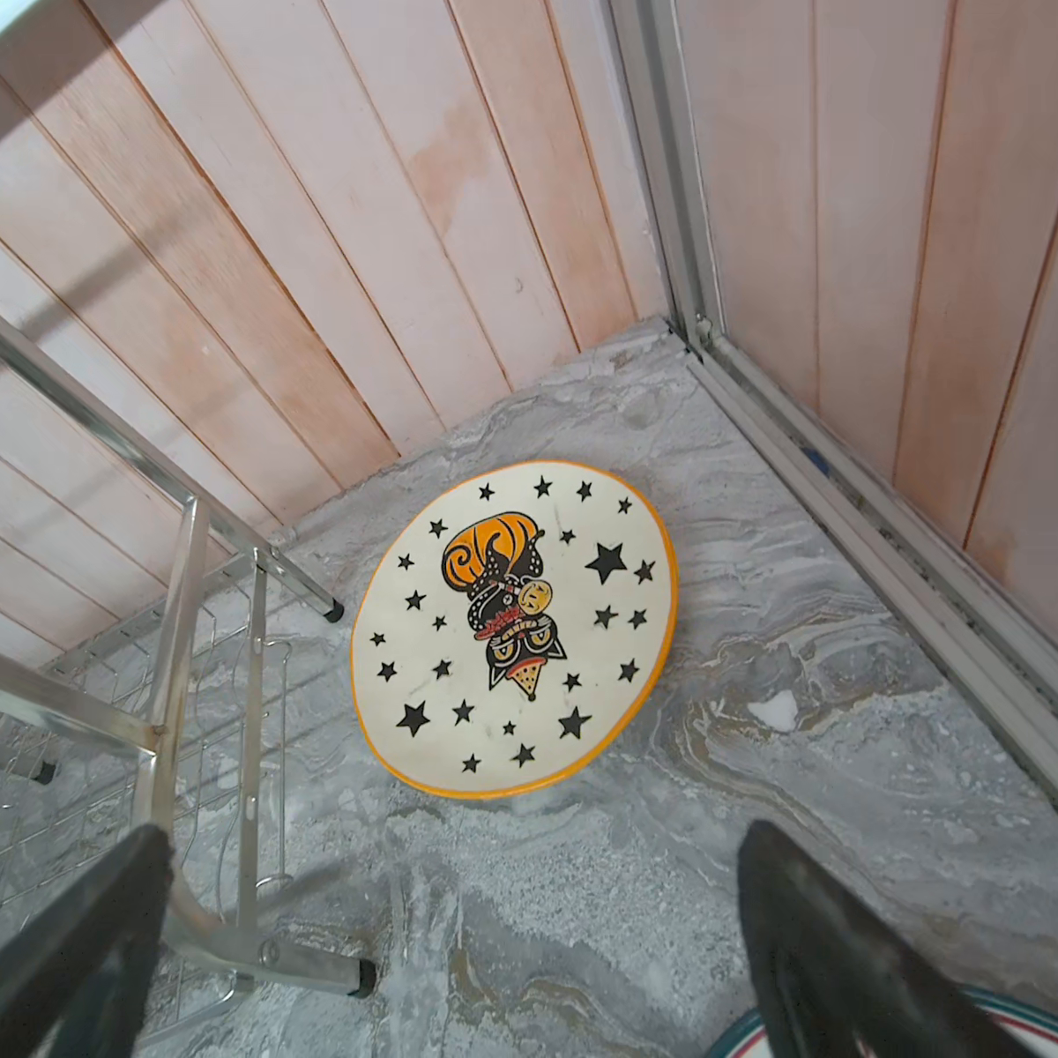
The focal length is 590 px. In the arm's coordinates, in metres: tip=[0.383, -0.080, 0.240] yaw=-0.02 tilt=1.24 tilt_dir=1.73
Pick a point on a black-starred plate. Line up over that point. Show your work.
Black-starred plate: at (512, 633)
Spot straight below the gripper: (714, 1005)
Gap right in the picture: about -0.075 m
Gap up in the picture: about 0.181 m
Picture right, in the arm's axes = (cos(yaw), sin(yaw)) = (cos(-0.02), sin(-0.02)) = (1.000, -0.020)
Picture up, in the arm's axes = (-sin(yaw), cos(yaw)) = (0.020, 1.000)
Move = gap right * picture right + gap up * picture up = -0.075 * (1.000, -0.020) + 0.181 * (0.020, 1.000) = (-0.071, 0.182) m
Goal = tip + move = (0.383, -0.080) + (-0.071, 0.182) = (0.312, 0.102) m
Length of the move = sqrt((-0.071)^2 + 0.182^2) = 0.195 m
Lined up before the move (within 0.02 m)? 0.195 >= 0.02, so no
